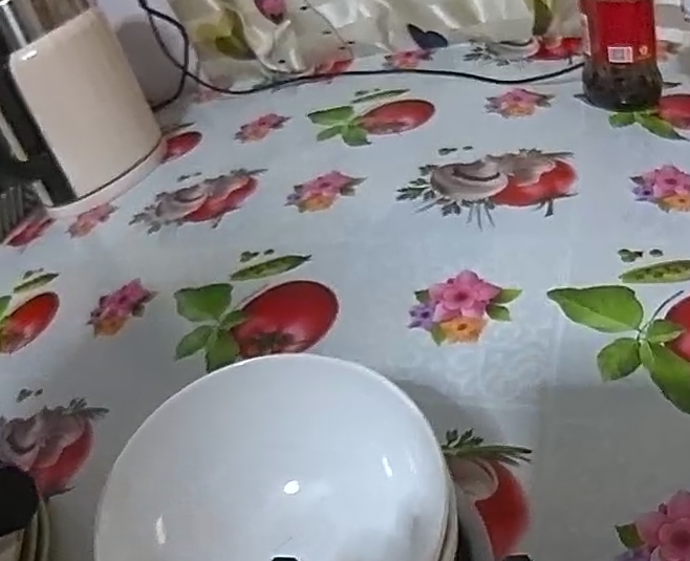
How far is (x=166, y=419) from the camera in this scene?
0.21 m

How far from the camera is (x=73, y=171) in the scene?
0.58m

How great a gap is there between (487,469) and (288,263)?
207 millimetres

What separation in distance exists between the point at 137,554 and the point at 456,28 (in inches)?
22.87

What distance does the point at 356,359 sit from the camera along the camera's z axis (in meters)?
0.34

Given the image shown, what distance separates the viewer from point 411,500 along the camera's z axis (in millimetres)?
181

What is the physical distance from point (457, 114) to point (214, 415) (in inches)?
15.20

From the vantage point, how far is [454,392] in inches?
11.77

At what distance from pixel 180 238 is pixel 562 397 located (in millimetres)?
322

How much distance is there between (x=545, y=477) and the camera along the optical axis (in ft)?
0.82

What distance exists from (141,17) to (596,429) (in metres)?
0.66

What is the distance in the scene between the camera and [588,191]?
39.5 centimetres

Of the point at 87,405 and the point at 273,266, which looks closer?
the point at 87,405

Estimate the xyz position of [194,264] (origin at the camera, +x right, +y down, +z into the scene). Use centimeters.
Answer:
(-10.7, -1.3, 45.6)

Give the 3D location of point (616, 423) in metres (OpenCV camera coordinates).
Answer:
(0.118, 0.059, 0.259)

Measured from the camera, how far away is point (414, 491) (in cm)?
18.1

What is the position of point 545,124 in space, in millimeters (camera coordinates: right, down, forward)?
(152, -126, 477)

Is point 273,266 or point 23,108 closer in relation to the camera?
point 273,266

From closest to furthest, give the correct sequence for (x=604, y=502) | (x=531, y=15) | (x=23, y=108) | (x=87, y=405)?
(x=604, y=502), (x=87, y=405), (x=23, y=108), (x=531, y=15)

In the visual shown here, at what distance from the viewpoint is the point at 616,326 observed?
0.990 feet

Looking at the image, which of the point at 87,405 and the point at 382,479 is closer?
the point at 382,479

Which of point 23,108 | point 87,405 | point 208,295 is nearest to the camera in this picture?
point 87,405

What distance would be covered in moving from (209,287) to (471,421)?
21.5 cm
